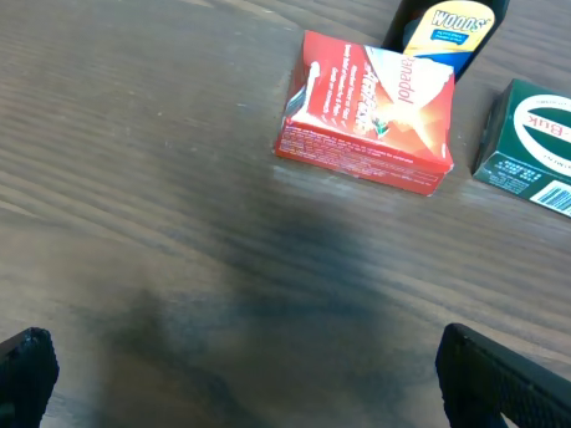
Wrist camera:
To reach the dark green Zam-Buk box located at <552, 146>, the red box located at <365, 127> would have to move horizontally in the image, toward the right.
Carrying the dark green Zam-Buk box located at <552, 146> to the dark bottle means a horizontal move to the left in the frame.
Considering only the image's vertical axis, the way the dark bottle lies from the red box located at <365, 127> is up.
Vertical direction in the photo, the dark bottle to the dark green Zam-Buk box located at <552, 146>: down.
